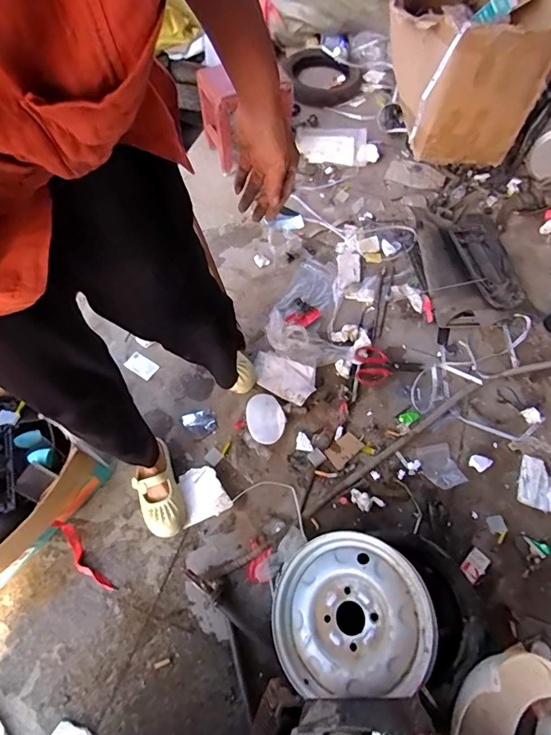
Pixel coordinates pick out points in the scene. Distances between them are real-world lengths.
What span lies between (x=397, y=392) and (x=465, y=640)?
0.588 metres

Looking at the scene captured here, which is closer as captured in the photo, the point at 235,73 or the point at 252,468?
the point at 235,73

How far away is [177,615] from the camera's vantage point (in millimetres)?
956

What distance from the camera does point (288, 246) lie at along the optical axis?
141.1 cm

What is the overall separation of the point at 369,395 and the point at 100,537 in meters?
0.776

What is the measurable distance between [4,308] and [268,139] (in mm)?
329

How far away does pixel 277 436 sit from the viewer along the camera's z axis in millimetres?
1124

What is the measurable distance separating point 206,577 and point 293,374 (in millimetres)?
549

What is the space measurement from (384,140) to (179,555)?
160.2cm

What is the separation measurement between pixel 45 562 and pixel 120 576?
181 mm

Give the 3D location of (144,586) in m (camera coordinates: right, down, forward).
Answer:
(-0.301, 0.502, 0.982)

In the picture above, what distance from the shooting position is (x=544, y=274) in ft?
4.552

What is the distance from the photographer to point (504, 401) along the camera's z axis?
3.886ft

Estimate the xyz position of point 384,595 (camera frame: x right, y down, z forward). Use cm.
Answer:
(21.7, 45.3, 84.8)

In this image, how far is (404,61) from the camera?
1361mm

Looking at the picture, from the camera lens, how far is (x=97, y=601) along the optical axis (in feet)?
3.153

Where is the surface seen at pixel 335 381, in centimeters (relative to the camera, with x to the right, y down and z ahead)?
(16.9, 3.9, 121.0)

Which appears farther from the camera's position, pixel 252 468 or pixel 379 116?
pixel 379 116

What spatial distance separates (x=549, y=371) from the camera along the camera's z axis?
123.0 cm

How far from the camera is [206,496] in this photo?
1053mm

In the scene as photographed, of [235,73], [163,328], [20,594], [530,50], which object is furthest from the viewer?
[530,50]

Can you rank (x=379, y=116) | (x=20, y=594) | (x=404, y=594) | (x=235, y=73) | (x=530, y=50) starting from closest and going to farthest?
(x=235, y=73) < (x=404, y=594) < (x=20, y=594) < (x=530, y=50) < (x=379, y=116)

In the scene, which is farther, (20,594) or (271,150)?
(20,594)
